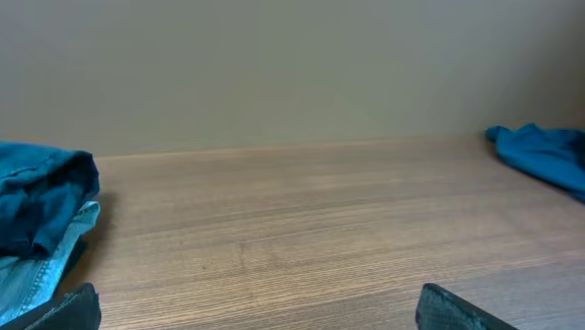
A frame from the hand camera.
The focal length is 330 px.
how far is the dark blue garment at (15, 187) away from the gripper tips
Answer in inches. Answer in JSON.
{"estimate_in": 12.1}

